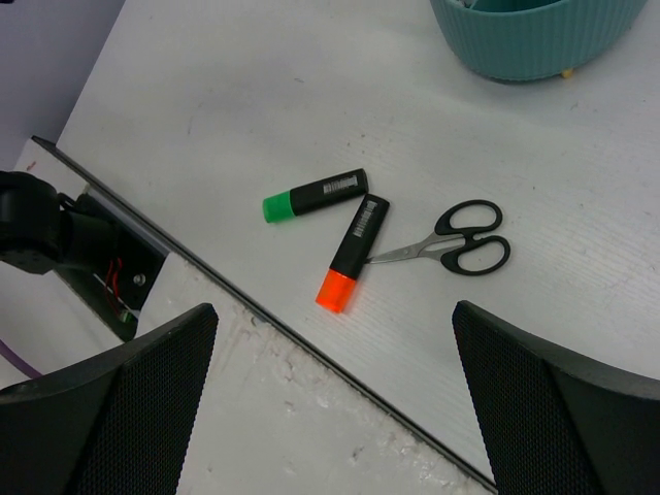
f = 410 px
Question: i need the depth for the orange highlighter
Measure in cm.
Answer: 34.2 centimetres

Question: Compute the lateral displacement of the orange highlighter from the center of the fingertips. Measure in cm.
Answer: right: 1.5 centimetres

Question: lateral delta fingertips to the scissors
Measure in cm.
Answer: right: 8.6 centimetres

Question: How far into the scene is the scissors, counting from the camera? Measure in cm.
Answer: 31.8 centimetres

